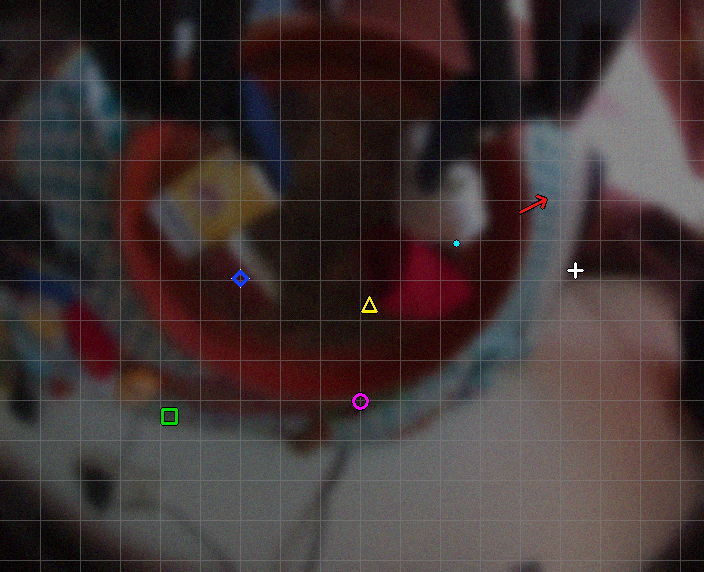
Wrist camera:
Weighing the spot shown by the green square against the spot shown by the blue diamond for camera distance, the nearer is the spot shown by the blue diamond.
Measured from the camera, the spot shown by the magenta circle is 12.9 in away.
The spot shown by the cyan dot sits 7.1 in from the camera.
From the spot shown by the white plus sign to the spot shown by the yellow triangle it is 47.9 in.
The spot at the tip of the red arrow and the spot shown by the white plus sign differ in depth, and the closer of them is the spot at the tip of the red arrow.
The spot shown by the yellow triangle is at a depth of 9.9 in.
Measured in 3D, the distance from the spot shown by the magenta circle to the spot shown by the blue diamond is 8.8 in.
